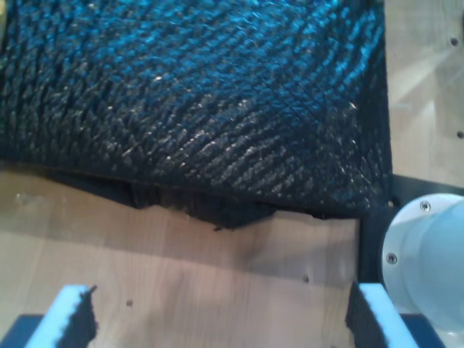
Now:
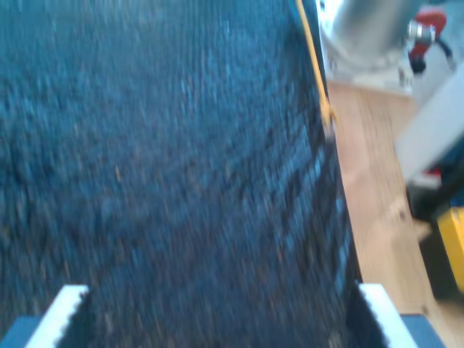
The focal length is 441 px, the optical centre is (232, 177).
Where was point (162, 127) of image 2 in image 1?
out of view
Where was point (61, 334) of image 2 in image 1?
on the gripper
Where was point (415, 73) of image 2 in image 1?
out of view
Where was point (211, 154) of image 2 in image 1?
out of view
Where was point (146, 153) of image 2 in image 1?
out of view
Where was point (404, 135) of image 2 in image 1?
out of view
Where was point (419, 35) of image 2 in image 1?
out of view
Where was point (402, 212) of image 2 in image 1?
[455, 41]
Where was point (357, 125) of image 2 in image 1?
out of view
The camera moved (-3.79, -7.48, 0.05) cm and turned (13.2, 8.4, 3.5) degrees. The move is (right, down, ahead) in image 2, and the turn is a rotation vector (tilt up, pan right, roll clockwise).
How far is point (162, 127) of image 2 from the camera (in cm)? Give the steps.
Match in image 1: out of view, so can't triangulate
Estimated depth ≈ 35.6 cm
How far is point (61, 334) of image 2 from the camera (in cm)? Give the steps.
Match in image 1: it moves with the camera, so can't triangulate
Estimated depth ≈ 10.4 cm
